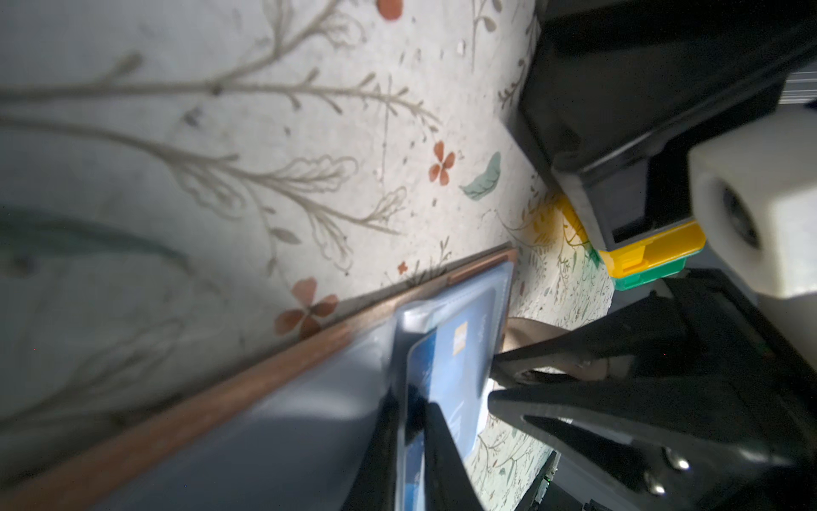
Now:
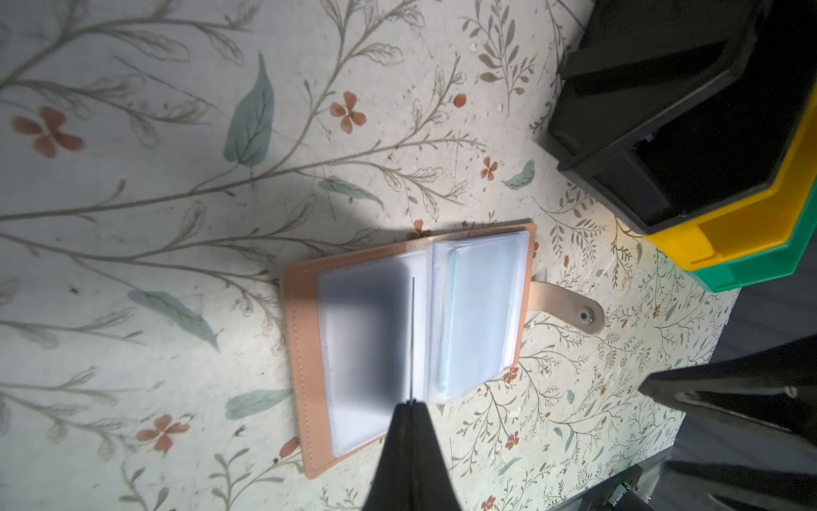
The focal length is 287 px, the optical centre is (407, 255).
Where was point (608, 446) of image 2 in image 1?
[537, 453]
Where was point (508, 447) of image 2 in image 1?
out of view
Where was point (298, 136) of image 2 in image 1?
out of view
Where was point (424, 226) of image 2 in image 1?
[320, 290]
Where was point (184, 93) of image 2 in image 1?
out of view
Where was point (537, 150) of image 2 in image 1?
[504, 136]
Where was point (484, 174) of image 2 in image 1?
[434, 174]
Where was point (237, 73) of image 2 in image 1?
out of view
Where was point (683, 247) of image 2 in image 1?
[624, 258]
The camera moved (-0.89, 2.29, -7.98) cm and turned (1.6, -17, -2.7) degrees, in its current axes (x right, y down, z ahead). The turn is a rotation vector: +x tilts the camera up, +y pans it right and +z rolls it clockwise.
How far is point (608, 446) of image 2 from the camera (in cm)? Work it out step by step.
Same point in image 1: (537, 453)
Lens distortion: small, but non-square pixels can throw off triangulation
Depth by eye ≈ 39.2 cm
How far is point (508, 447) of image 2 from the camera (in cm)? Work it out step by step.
Same point in image 1: out of view, so can't triangulate
Depth by eye ≈ 25.4 cm
